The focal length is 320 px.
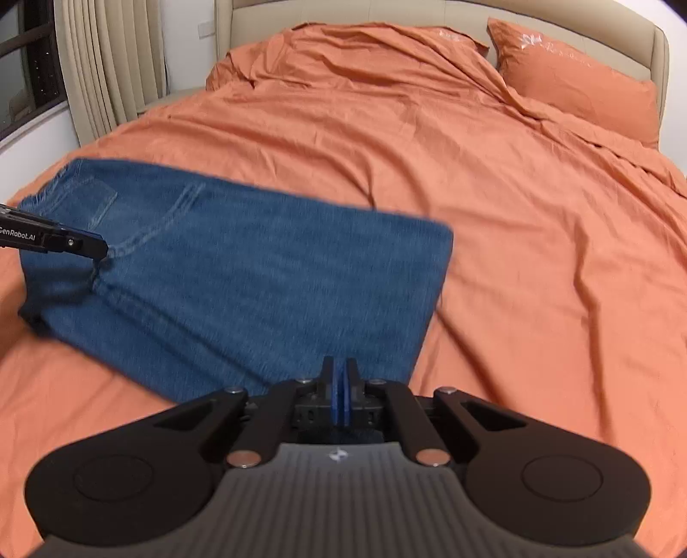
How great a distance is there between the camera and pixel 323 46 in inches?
29.77

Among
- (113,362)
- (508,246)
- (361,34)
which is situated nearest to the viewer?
(113,362)

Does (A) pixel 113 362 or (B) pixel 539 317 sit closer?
(A) pixel 113 362

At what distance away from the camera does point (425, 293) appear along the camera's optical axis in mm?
232

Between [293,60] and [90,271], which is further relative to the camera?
[293,60]

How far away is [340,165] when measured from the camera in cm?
38.4

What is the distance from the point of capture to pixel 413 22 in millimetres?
840

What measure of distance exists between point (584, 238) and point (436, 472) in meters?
0.35

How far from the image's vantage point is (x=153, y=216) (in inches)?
12.63

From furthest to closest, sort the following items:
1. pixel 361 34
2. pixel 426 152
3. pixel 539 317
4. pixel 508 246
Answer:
pixel 361 34
pixel 426 152
pixel 508 246
pixel 539 317

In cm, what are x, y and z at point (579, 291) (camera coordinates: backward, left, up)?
(-23.9, -22.1, -0.2)

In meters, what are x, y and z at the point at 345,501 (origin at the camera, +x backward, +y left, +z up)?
(-0.045, 0.000, -0.036)

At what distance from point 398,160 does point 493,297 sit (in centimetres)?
22.6

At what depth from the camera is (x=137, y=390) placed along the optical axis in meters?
0.18

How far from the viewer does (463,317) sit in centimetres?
22.2

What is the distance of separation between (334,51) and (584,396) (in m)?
0.98

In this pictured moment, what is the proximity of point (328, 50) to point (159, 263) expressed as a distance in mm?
843

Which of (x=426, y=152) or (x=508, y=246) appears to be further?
(x=426, y=152)

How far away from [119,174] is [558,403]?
1.895 ft

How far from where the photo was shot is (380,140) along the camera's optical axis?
423 mm

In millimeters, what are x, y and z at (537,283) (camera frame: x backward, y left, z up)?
(-250, -176, 5)

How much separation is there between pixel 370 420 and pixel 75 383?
9.20 inches

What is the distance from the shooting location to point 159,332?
0.687 feet
